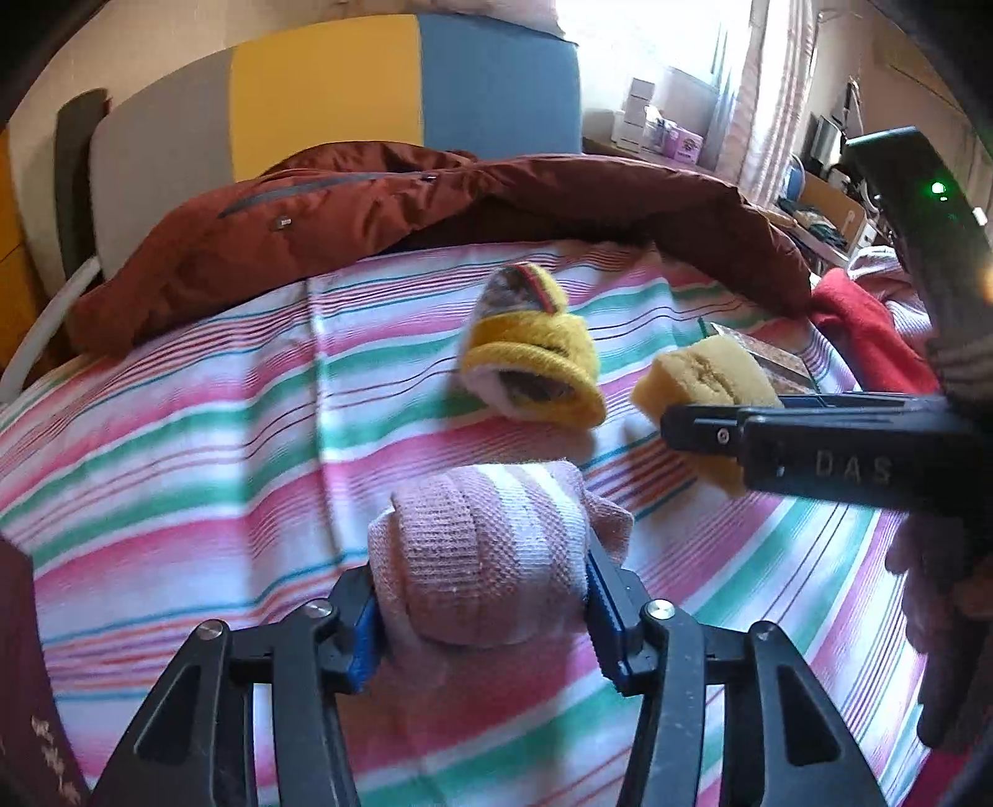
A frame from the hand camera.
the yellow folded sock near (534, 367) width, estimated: 5.8 cm.
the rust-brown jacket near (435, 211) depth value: 24.7 cm.
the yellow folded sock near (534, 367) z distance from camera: 14.5 cm.
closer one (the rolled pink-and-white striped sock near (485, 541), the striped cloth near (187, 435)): The rolled pink-and-white striped sock.
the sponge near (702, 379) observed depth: 14.7 cm.
